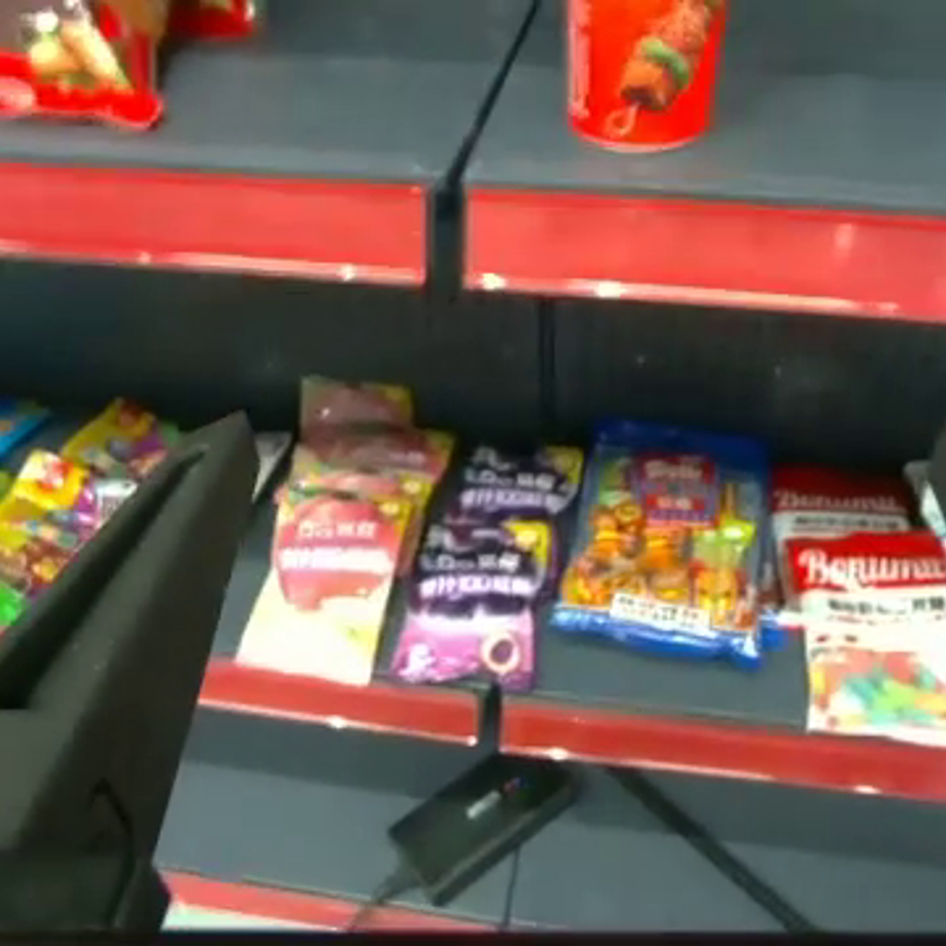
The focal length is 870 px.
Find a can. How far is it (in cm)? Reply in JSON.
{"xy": [645, 43], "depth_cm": 34.9}
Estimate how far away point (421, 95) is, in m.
0.43
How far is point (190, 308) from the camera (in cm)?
80.5
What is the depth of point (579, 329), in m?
0.74
